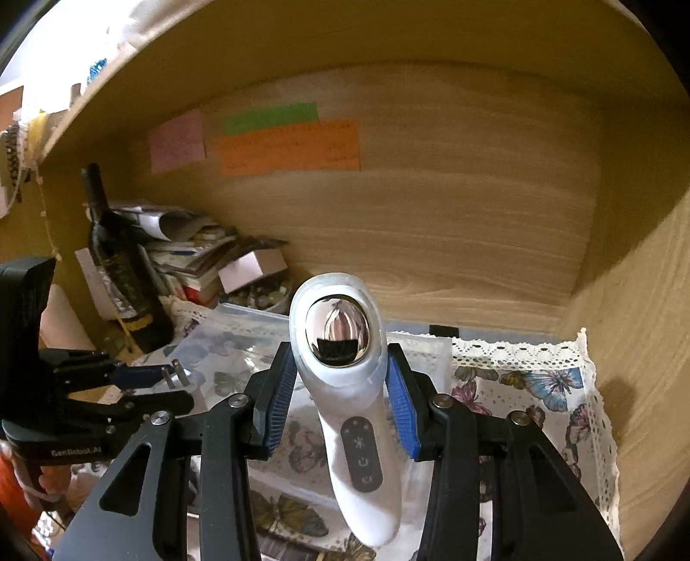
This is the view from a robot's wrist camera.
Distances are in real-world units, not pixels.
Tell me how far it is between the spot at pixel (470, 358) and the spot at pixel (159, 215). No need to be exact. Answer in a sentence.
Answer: Measured point to point, the spot at pixel (470, 358) and the spot at pixel (159, 215) are 42 cm apart.
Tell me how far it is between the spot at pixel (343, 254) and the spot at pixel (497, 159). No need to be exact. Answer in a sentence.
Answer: Measured point to point, the spot at pixel (343, 254) and the spot at pixel (497, 159) are 24 cm apart.
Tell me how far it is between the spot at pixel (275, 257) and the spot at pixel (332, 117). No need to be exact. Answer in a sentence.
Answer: Measured point to point, the spot at pixel (275, 257) and the spot at pixel (332, 117) are 20 cm apart.
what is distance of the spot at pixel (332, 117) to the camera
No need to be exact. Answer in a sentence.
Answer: The spot at pixel (332, 117) appears at a camera distance of 27 cm.
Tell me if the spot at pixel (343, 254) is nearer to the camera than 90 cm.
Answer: yes
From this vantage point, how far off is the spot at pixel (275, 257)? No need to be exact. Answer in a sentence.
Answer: The range from the camera to the spot at pixel (275, 257) is 37 cm.
